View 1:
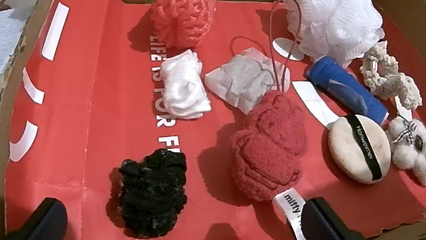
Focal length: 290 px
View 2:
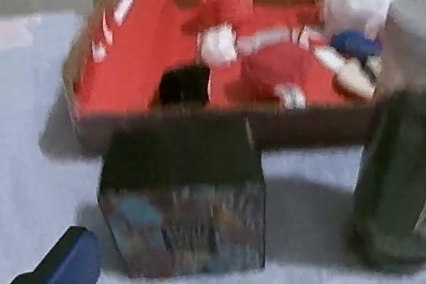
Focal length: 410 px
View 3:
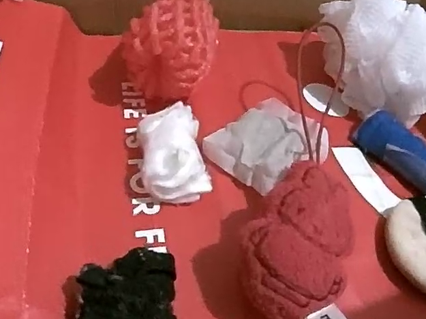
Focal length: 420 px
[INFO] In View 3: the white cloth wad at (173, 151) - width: 2.7 centimeters
